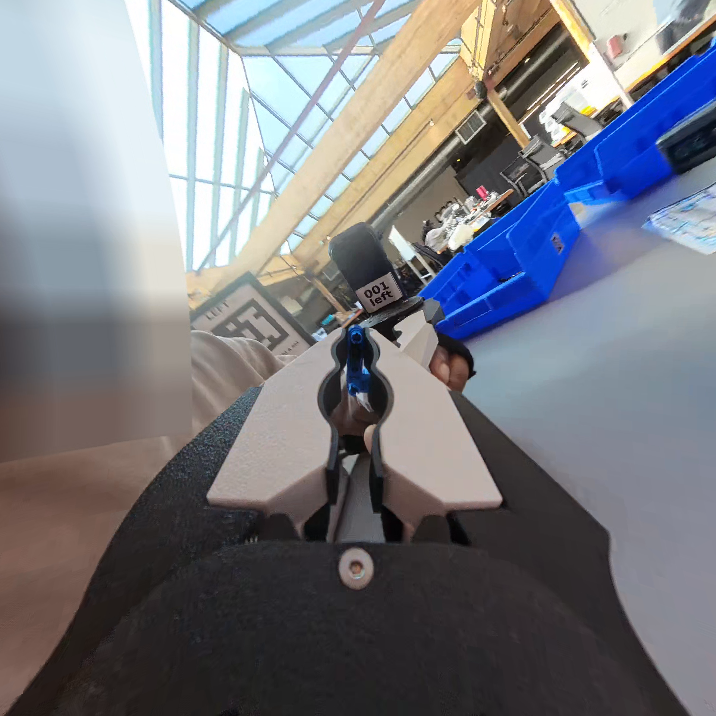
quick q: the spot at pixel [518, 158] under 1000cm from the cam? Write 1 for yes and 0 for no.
1
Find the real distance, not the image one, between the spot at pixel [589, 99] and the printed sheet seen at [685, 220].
Somewhere around 451.6cm.
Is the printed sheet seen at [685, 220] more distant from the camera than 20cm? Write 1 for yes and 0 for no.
1
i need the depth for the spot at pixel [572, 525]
Around 6.0cm.
